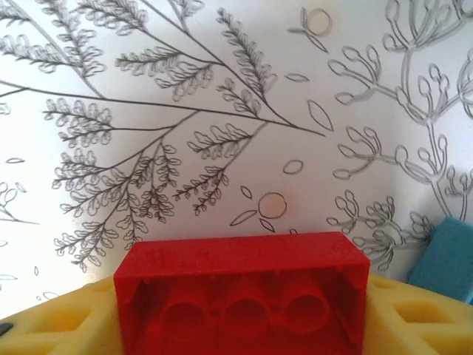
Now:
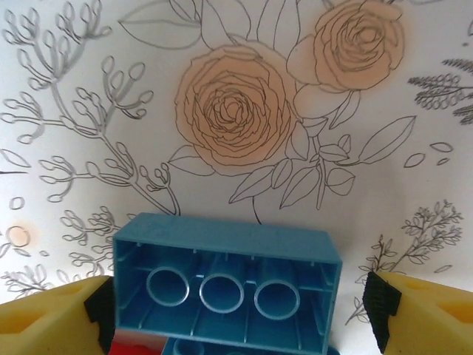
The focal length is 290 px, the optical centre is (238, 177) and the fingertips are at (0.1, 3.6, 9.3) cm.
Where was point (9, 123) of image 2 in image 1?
[336, 75]
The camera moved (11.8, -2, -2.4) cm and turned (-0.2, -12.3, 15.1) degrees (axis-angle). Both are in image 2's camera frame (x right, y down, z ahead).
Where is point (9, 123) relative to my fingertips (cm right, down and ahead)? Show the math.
In image 1: (336, 75)
Lens distortion: small
With the camera's turn undone = (336, 75) rotated by (0.2, 12.3, -15.1) degrees = (377, 32)
Disparity in x = 377 - 9 = 368 px
Pixels from centre = 377 - 238 = 139 px
Depth = (focal length * move right - pixels from centre * move ahead) / disparity = (290 * 11.8 - 139 * (-2.4)) / 368 = (3422 - (-333.6)) / 368 = 3755.6 / 368 = 10.2 cm
Right of the camera = (x - centre x) * depth / focal length = (9 - 238) * 10.2 / 290 = -8.1 cm
Down from the camera = (y - centre y) * depth / focal length = (123 - 177) * 10.2 / 290 = -1.9 cm
From the fingertips = (right, down, depth) - fingertips = (-8.1, -1.9, 10.2) - (0.1, 3.6, 9.3) = (-8.2, -5.5, 0.9) cm
Between the fingers? no
